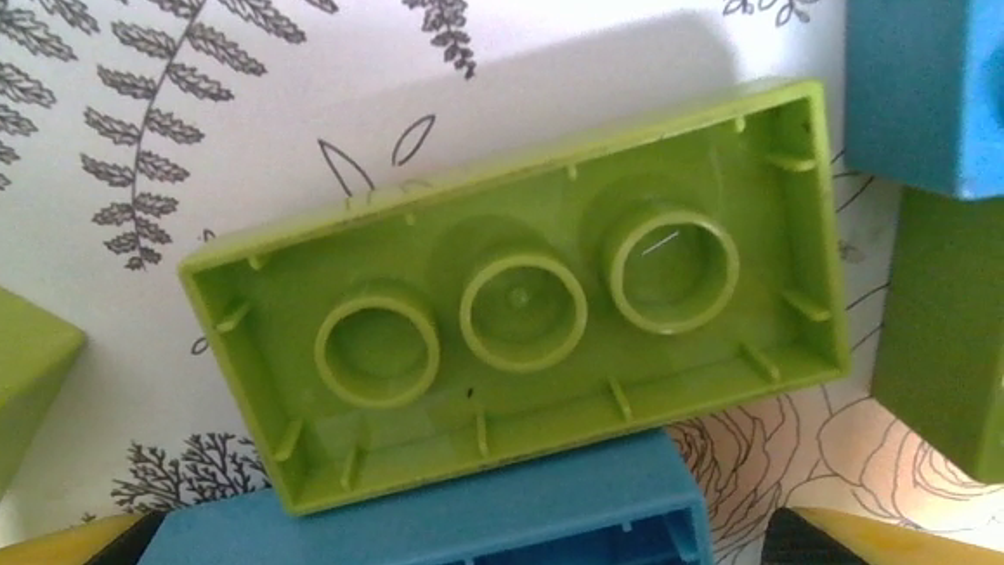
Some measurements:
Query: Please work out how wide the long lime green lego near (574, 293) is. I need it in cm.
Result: 3.2 centimetres
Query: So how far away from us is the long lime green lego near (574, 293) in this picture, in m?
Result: 0.069 metres
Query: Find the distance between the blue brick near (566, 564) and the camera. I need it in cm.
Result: 7.3 centimetres
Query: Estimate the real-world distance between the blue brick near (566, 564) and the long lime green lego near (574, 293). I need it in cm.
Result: 3.0 centimetres
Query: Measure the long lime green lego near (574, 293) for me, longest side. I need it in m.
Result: 0.063 metres
